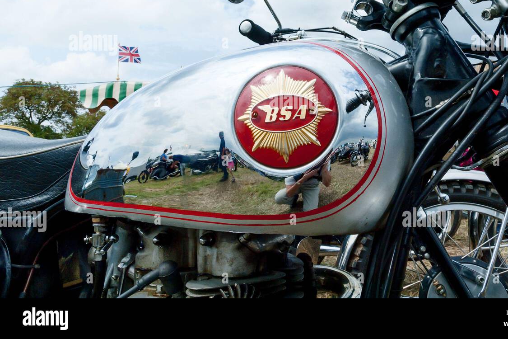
The real-world distance between the engine at (208,264) and the chrome fuel tank at (258,140) is approximately twenty-four centimetres.
From the image, the width of the chrome fuel tank is estimated at twenty-seven centimetres.
In the real world, the longest dimension of the chrome fuel tank is about fifty-one centimetres.
Edge to edge, the bsa badge spans fifteen centimetres.
